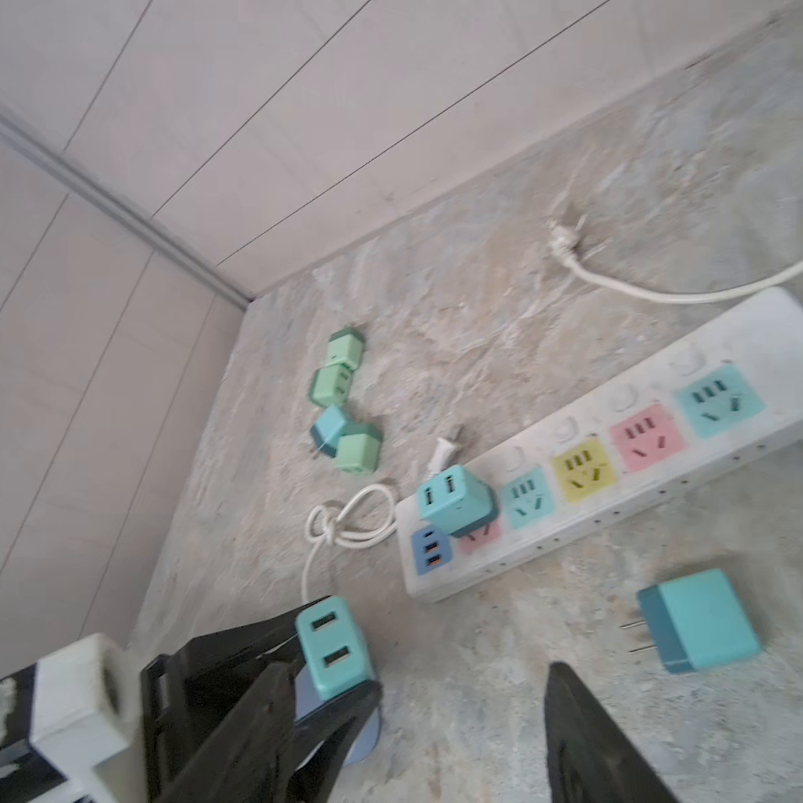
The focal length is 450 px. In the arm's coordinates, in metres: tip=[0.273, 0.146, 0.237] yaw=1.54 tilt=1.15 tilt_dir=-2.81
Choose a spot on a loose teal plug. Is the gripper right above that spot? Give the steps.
Loose teal plug: at (698, 619)
Where the gripper would land: (671, 716)
Gap right in the picture: about 0.031 m
Gap up in the picture: about 0.040 m
Picture right, in the arm's axes = (cos(yaw), sin(yaw)) = (cos(1.54), sin(1.54)) = (0.031, 1.000)
Picture up, in the arm's axes = (-sin(yaw), cos(yaw)) = (-1.000, 0.031)
Move = gap right * picture right + gap up * picture up = 0.031 * (0.031, 1.000) + 0.040 * (-1.000, 0.031) = (-0.039, 0.032) m
Target = tip + move = (0.273, 0.146) + (-0.039, 0.032) = (0.234, 0.178) m
Length of the move = sqrt((-0.039)^2 + 0.032^2) = 0.050 m
Lined up (within 0.02 m)? 0.050 >= 0.02, so no
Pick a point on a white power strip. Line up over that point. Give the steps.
White power strip: at (775, 334)
Where the gripper would land: (671, 716)
Gap right in the picture: about 0.112 m
Gap up in the picture: about 0.176 m
Picture right, in the arm's axes = (cos(yaw), sin(yaw)) = (cos(1.54), sin(1.54)) = (0.031, 1.000)
Picture up, in the arm's axes = (-sin(yaw), cos(yaw)) = (-1.000, 0.031)
Move = gap right * picture right + gap up * picture up = 0.112 * (0.031, 1.000) + 0.176 * (-1.000, 0.031) = (-0.173, 0.117) m
Target = tip + move = (0.273, 0.146) + (-0.173, 0.117) = (0.100, 0.263) m
Length of the move = sqrt((-0.173)^2 + 0.117^2) = 0.209 m
Lined up before moving (within 0.02 m)? 0.209 >= 0.02, so no
